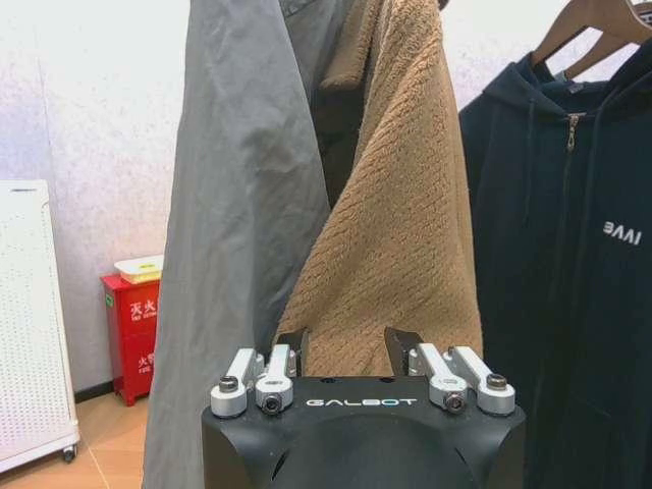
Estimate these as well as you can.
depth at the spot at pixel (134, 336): 1.83 m
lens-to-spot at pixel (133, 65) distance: 1.83 m
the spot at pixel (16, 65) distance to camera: 1.55 m
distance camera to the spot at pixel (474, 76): 1.84 m
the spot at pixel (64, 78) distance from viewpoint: 1.66 m
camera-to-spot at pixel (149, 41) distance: 1.86 m
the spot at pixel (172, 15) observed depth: 1.92 m
